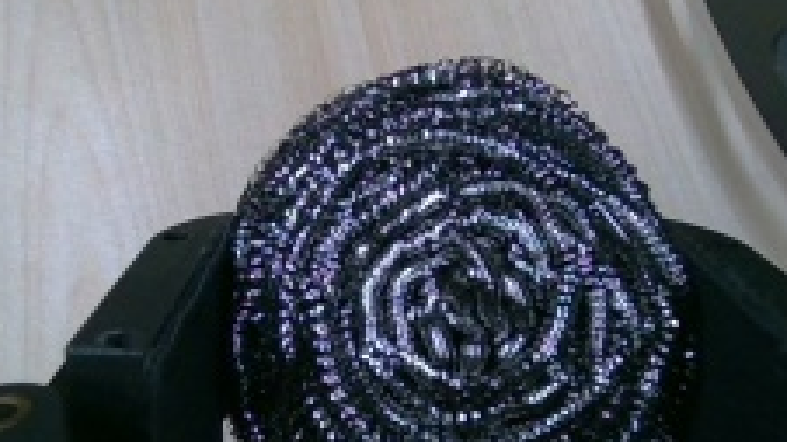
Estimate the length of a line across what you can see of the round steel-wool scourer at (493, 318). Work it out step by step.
Physical size ≈ 4.4 cm
Edges: (235, 318), (677, 318)
Size in the image = 677 - 235 = 442 px
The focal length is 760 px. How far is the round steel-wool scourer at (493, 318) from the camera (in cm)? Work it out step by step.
Depth = focal length * physical size / size in the image = 760 * 4.4 / 442 = 7.6 cm
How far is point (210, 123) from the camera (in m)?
0.187
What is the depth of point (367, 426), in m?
0.072
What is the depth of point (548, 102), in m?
0.077
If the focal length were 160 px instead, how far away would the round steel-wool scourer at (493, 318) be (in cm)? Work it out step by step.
Depth = focal length * physical size / size in the image = 160 * 4.4 / 442 = 1.6 cm
